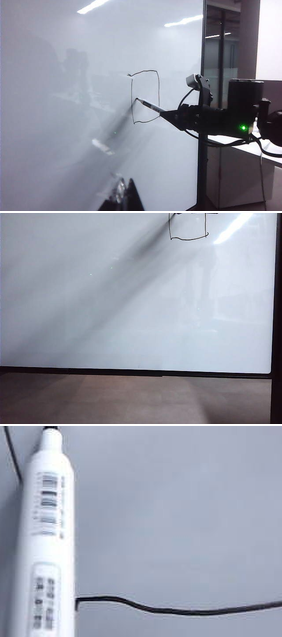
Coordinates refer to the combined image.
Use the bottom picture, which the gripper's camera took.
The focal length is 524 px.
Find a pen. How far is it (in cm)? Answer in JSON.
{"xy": [39, 613], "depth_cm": 10.5}
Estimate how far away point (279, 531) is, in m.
0.16
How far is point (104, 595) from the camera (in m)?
0.17
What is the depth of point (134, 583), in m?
0.17
